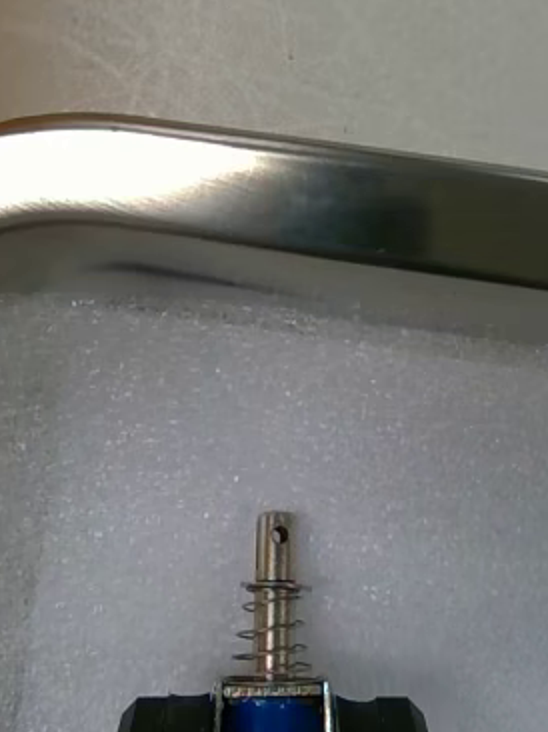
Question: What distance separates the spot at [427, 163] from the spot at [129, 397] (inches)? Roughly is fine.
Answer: About 2 in apart.

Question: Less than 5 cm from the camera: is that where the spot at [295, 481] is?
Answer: No.

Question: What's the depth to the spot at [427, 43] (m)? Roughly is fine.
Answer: It's 0.11 m away.

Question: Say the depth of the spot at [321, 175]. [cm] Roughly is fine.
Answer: The spot at [321, 175] sits about 8 cm away.

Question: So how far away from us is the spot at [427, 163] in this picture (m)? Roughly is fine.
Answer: Roughly 0.08 m.

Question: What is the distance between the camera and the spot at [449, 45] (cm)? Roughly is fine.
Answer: 11 cm or so.

